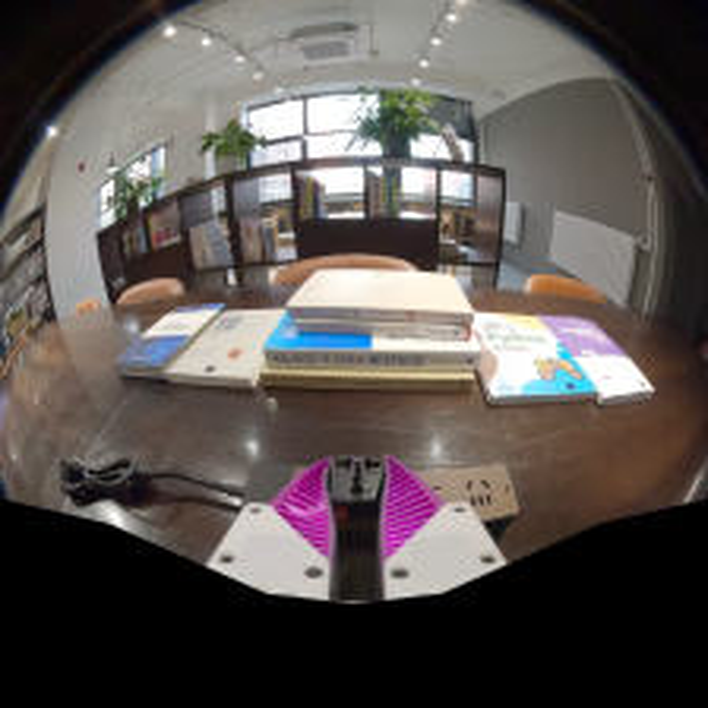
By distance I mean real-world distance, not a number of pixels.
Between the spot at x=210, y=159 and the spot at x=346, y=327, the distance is 21.4 feet.
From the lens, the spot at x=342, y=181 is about 15.2 feet away.
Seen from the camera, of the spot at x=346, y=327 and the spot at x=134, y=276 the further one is the spot at x=134, y=276.
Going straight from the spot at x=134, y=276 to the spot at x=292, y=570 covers 8.0 feet.
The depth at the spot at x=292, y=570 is 0.2 feet.
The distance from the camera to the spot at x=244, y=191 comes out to 4.8 feet.
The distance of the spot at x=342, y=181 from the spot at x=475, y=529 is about 18.7 feet.
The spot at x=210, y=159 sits 13.9 feet from the camera.
